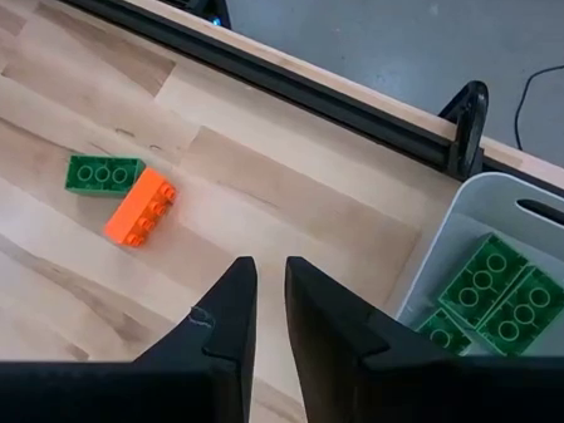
| front-most of the spot at pixel (465,34), the spot at pixel (440,285) | spot at pixel (440,285) |
| the spot at pixel (141,222) depth value (inches) | 12.6 |
| direct distance the spot at pixel (53,133)–the spot at pixel (504,165) (inches) | 15.5 |
| viewer distance to the spot at pixel (265,266) (inches) | 13.3 |
| the spot at pixel (504,165) camera range (inches) | 13.3 |
| viewer distance to the spot at pixel (53,133) (inches) | 14.4 |
